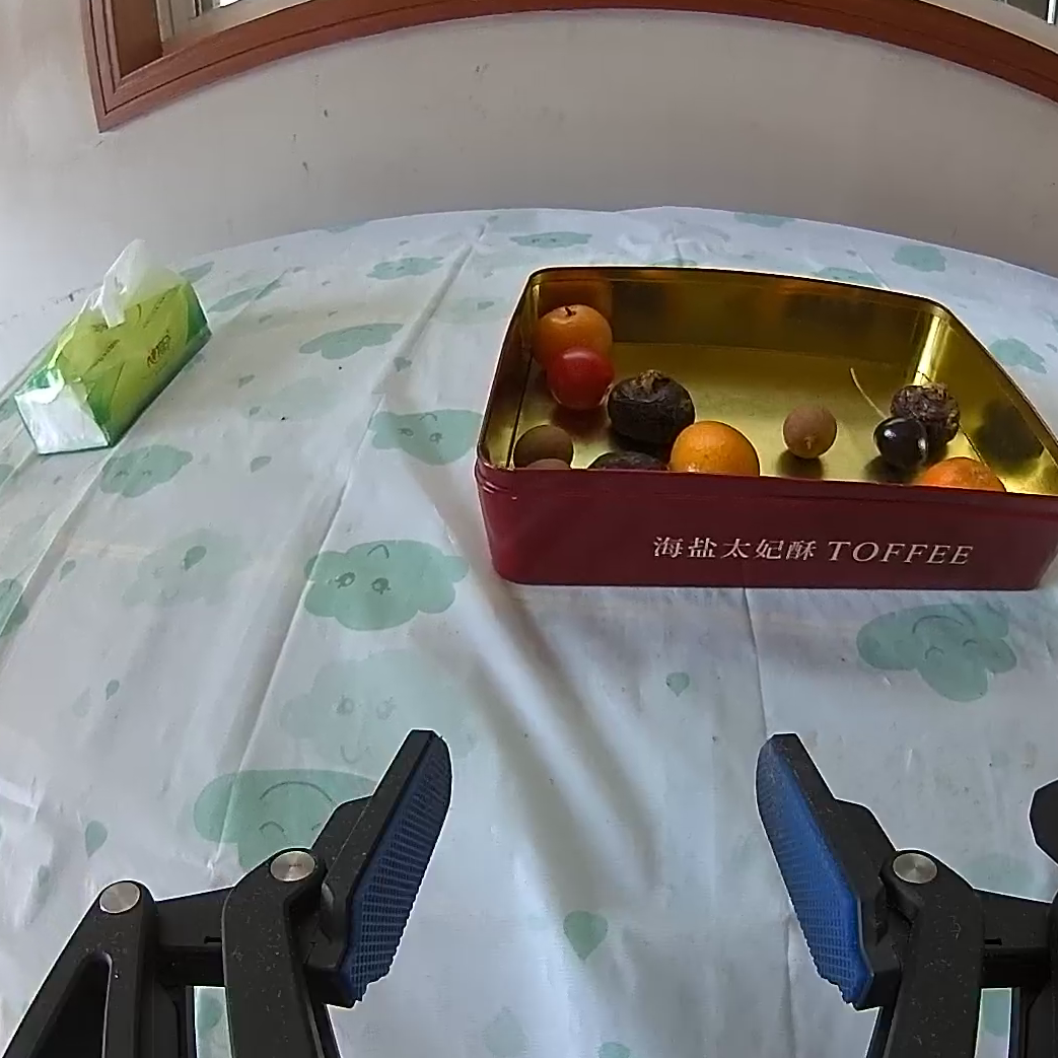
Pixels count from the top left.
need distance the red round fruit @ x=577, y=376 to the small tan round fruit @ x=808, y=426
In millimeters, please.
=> Roughly 108 millimeters.
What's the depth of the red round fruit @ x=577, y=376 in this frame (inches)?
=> Roughly 11.0 inches.
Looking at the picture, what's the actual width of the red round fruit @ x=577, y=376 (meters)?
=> Roughly 0.031 meters.
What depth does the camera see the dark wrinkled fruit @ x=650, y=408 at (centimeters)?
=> Roughly 26.2 centimeters.
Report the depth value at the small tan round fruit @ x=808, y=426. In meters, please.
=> Roughly 0.261 meters.
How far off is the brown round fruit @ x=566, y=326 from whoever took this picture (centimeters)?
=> Roughly 29.4 centimeters.
